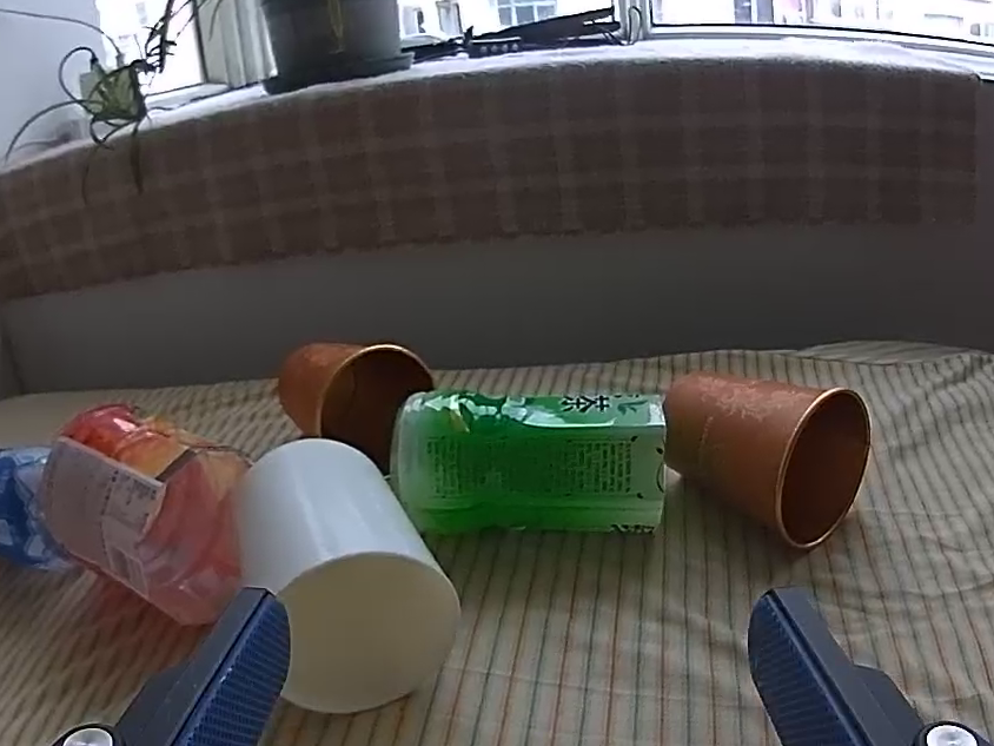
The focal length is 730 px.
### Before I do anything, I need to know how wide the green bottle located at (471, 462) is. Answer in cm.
5.7 cm

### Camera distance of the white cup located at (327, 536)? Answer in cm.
22.9 cm

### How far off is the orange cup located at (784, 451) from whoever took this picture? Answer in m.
0.270 m

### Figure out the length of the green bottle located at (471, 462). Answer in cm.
11.3 cm

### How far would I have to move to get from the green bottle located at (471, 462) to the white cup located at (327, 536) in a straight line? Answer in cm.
8.6 cm

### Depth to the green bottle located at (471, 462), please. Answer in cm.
30.1 cm

